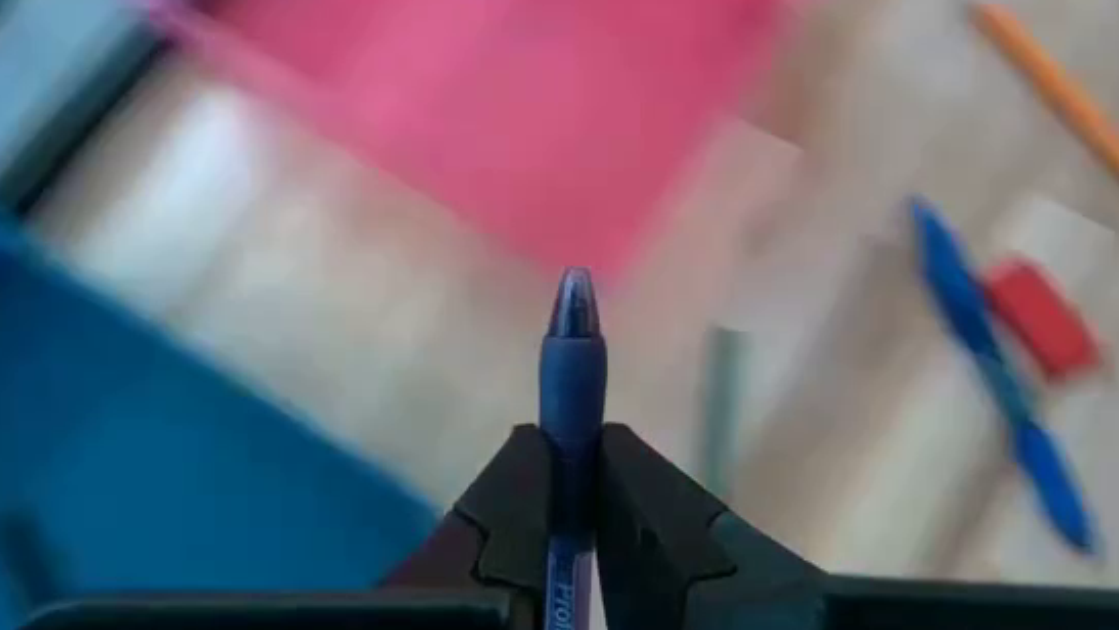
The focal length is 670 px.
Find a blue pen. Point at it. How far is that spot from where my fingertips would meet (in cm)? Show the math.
Where the fingertips would meet: at (575, 461), depth: about 11.0 cm
Blue pen: at (956, 291), depth: about 25.9 cm
Ahead = object depth - fingertip depth = 25.9 - 11.0 = 14.9 cm
Right of the fingertips: about 16.5 cm
Down from the fingertips: about -4.0 cm
Distance = sqrt(ahead^2 + right^2 + down^2) = sqrt(14.9^2 + 16.5^2 + (-4.0)^2) = 22.6 cm
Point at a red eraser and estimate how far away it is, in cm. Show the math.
Location: (1025, 299)
Edges: (997, 266), (1082, 369)
Apparent size = sqrt((1082 - 997)^2 + (369 - 266)^2) = 134 px
Actual size: about 4.8 cm
Depth = focal length * actual size / apparent size = 670 * 4.8 / 134 = 24.0 cm
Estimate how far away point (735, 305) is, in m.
0.270
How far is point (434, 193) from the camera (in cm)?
29.2
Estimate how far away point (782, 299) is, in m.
0.269
